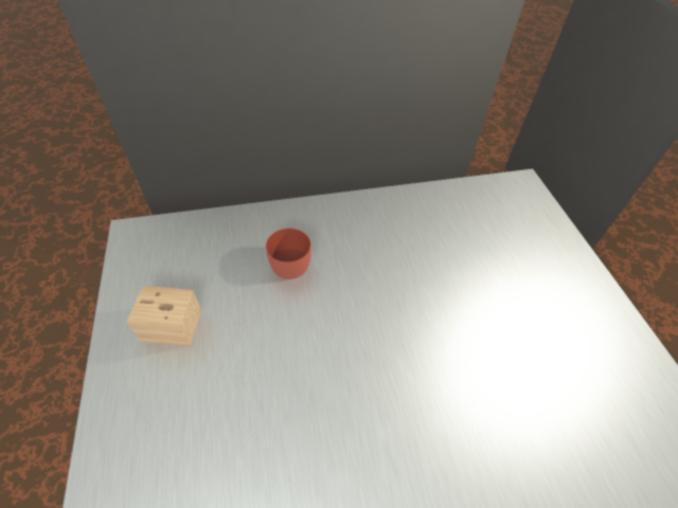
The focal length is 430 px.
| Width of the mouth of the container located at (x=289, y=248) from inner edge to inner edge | 9 centimetres |
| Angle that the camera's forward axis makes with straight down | 39° |
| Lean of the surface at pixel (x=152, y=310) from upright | 89° |
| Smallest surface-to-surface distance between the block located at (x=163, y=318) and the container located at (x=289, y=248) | 16 centimetres |
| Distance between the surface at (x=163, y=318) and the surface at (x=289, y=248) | 31 centimetres |
